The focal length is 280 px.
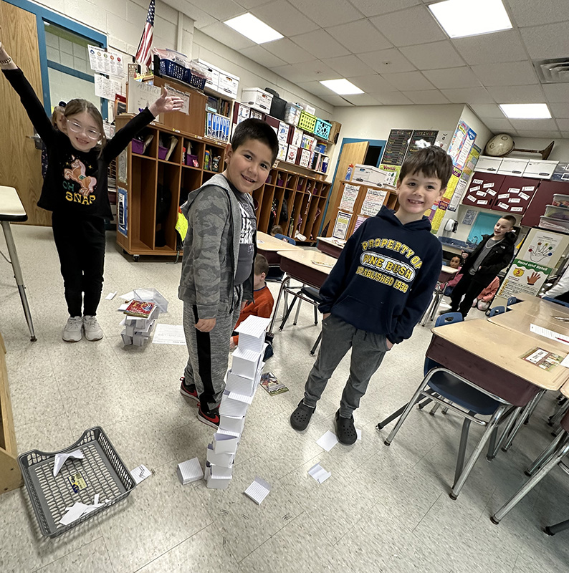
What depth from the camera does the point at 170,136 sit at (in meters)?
3.28

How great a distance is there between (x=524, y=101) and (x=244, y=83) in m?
4.22

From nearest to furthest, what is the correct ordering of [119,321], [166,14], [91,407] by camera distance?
[91,407], [119,321], [166,14]

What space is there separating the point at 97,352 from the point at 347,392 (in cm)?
150

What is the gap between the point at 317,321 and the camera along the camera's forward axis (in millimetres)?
2842

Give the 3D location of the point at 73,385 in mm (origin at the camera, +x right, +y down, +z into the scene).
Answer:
(-1088, 512, 1460)

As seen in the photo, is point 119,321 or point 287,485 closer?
point 287,485

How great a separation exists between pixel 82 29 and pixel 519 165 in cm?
671

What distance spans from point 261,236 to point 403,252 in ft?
6.41

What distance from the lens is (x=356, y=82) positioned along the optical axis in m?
4.65

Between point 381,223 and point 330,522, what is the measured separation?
1240mm

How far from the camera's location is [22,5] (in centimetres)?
292

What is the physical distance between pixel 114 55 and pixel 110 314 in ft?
11.0

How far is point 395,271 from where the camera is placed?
1193 millimetres

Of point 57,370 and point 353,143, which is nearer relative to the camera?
point 57,370

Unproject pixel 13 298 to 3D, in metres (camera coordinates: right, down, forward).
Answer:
(-1.99, 0.09, 2.08)

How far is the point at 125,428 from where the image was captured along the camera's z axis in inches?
51.4

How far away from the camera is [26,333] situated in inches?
68.7

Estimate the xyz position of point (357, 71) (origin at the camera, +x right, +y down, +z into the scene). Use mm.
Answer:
(1110, -3243, 4277)

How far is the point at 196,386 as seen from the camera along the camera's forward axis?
4.49 feet

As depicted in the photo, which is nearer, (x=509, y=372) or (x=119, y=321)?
(x=509, y=372)

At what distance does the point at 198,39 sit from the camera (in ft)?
13.7

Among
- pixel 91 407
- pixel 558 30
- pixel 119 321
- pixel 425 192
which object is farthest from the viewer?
pixel 558 30
